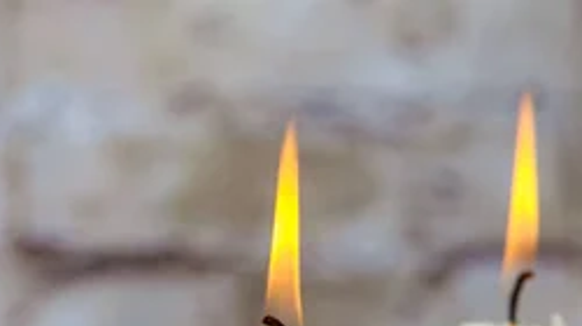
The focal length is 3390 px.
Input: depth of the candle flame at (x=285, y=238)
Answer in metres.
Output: Around 0.604 m
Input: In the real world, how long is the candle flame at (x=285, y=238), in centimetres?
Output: Around 3.5 cm
